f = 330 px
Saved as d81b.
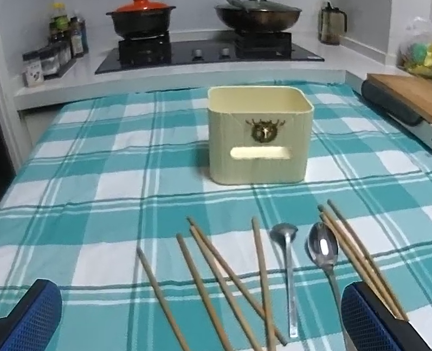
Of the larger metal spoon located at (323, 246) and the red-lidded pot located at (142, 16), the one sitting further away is the red-lidded pot.
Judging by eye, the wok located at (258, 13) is 1008 mm from the camera.
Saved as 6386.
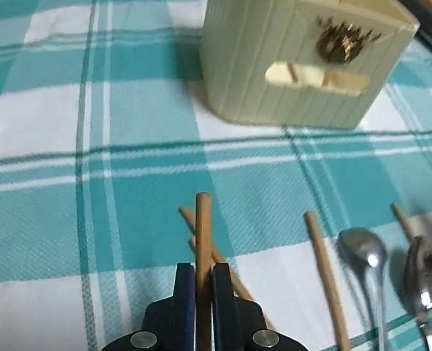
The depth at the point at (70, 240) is 201 mm.
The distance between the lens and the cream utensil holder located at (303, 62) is 241 mm.
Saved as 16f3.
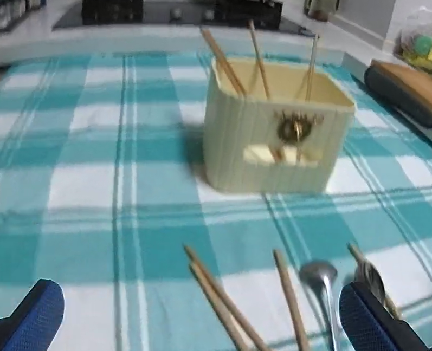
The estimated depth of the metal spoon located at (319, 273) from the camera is 299 mm.
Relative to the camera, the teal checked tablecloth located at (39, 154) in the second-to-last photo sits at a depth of 234 mm.
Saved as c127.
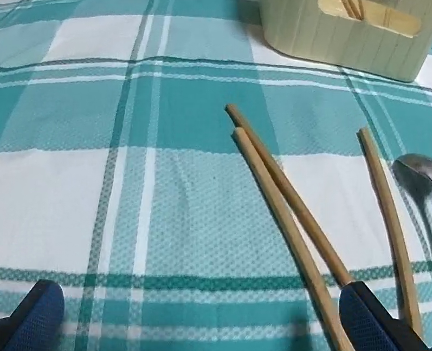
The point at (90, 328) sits 120 mm from the camera.
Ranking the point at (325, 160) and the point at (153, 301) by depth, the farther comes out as the point at (325, 160).
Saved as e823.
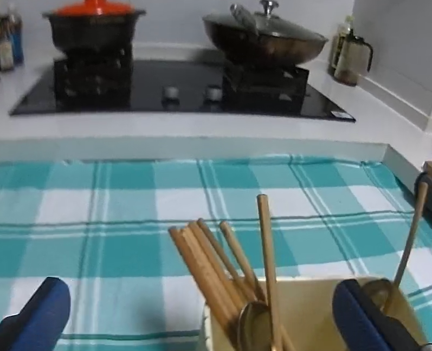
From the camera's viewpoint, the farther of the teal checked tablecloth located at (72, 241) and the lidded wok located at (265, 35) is the lidded wok.
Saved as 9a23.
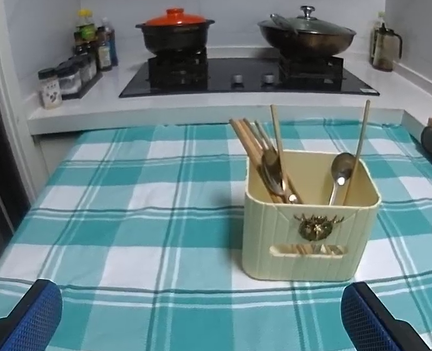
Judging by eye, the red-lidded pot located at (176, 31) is 919 mm from the camera.
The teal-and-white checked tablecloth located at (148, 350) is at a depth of 329 mm.
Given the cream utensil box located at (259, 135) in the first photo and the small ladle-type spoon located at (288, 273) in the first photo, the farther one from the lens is the cream utensil box.
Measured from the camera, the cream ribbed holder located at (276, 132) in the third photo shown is 349 mm away.
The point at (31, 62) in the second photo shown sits 294 mm from the camera.
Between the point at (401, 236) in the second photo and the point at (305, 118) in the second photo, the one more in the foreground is the point at (401, 236) in the second photo.
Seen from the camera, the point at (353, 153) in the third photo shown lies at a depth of 507 mm.
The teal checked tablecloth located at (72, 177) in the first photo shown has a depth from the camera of 562 mm.
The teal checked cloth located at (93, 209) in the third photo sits 347 mm from the camera.
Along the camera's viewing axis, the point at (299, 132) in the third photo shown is 348 mm out.
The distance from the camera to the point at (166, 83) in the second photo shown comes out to 304 mm.
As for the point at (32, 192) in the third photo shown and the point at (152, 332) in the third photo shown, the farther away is the point at (32, 192) in the third photo shown.
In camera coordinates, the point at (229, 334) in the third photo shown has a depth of 254 mm.
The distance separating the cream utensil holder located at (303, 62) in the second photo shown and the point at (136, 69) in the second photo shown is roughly 160 mm.
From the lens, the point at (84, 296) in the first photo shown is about 348 mm away.
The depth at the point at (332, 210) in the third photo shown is 396 mm.
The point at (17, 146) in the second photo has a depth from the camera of 234 mm.
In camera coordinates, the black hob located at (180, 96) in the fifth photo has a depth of 703 mm.
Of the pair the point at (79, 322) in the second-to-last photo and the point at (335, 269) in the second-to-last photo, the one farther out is the point at (335, 269) in the second-to-last photo.
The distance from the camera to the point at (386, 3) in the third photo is 905 mm.
